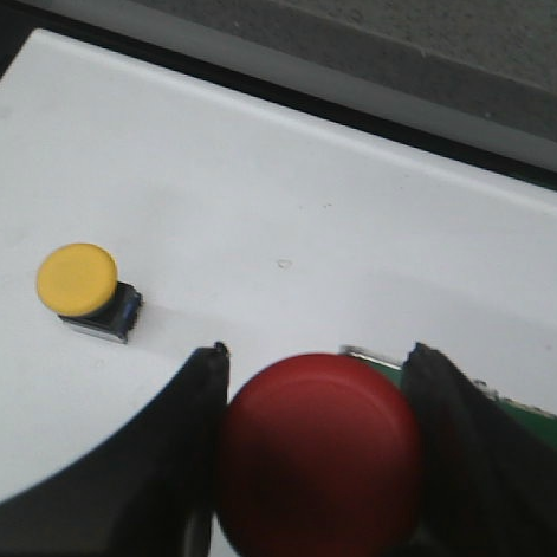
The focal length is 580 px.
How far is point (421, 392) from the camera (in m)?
0.111
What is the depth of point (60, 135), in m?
0.396
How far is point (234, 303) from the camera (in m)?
0.366
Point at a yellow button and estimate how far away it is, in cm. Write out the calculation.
Pixel: (76, 282)
Endpoints: (76, 244), (76, 316)
Span in the image = 316 - 244 = 72 px
True span ≈ 3.7 cm
Distance = focal length · true span / span in the image = 580 · 3.7 / 72 = 29.8 cm
